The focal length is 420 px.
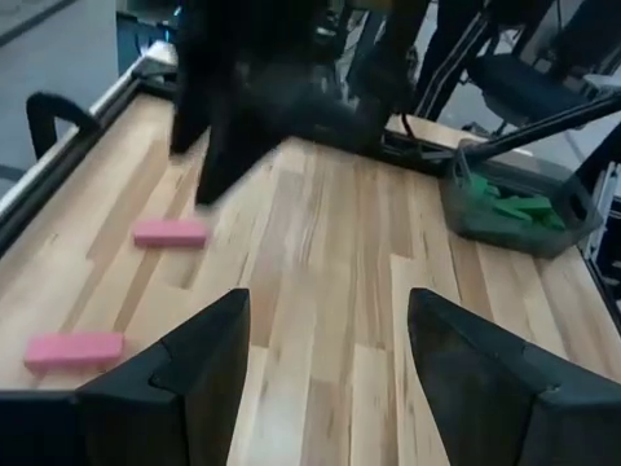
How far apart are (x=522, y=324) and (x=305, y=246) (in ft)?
0.927

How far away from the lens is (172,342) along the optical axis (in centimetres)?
7.2

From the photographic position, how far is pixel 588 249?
2.148ft

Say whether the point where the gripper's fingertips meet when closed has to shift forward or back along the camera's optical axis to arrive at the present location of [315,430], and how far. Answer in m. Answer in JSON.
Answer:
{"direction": "forward", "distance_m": 0.257}

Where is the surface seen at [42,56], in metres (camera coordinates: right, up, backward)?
(-1.428, 0.939, -2.162)

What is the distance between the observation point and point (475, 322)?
0.086m

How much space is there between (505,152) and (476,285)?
234mm

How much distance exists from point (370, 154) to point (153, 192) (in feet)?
1.143

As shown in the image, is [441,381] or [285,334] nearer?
[441,381]

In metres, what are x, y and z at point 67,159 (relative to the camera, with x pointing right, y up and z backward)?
(-0.296, 0.089, -0.498)

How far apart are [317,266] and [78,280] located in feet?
0.839

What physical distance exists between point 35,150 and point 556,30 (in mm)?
2560

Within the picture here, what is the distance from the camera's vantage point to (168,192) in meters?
0.516

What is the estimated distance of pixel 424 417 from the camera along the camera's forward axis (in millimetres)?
403

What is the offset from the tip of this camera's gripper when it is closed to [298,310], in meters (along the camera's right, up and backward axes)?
(-0.020, -0.062, -0.340)

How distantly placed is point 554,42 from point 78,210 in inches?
101.66

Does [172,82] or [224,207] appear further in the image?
[172,82]

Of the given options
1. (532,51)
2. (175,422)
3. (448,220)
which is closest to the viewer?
(175,422)

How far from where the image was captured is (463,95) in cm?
267.6

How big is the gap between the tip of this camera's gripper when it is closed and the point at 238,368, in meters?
0.031

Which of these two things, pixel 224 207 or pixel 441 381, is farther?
pixel 224 207

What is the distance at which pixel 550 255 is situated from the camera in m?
0.625

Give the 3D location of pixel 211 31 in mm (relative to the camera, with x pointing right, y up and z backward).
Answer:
(-51, 103, -212)

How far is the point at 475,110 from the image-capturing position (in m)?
2.609

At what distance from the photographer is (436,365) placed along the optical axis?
0.090 metres

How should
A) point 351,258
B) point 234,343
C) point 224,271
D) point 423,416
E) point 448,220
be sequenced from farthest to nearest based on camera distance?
point 448,220 → point 351,258 → point 224,271 → point 423,416 → point 234,343

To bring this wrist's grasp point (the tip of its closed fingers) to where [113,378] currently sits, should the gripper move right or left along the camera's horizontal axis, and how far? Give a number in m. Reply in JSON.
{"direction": "left", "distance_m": 0.035}
